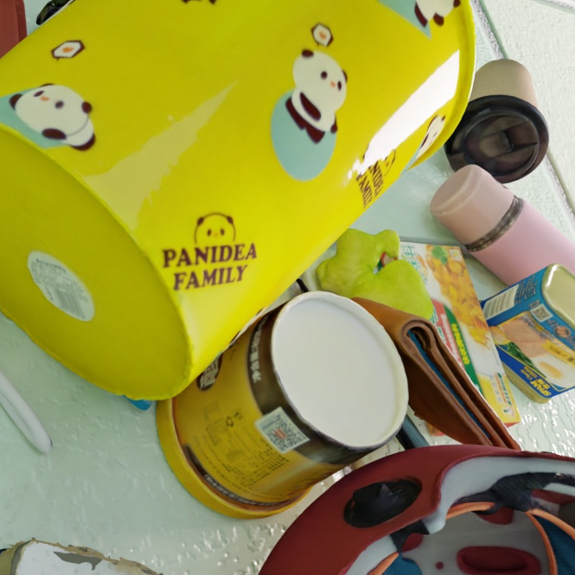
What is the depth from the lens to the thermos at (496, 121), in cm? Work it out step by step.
Edge pixels: (502, 58), (502, 184)
True span parallel to the image plane: about 12.3 cm
Span in pixels = 184 - 58 = 126 px
Focal length: about 790 px
Depth = focal length * true span / span in pixels = 790 * 12.3 / 126 = 77.1 cm
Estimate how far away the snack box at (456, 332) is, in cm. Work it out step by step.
Edge pixels: (423, 243), (516, 424)
True span parallel to the image plane: about 16.3 cm
Span in pixels = sqrt((516 - 423)^2 + (424 - 243)^2) = 203 px
Depth = focal length * true span / span in pixels = 790 * 16.3 / 203 = 63.4 cm
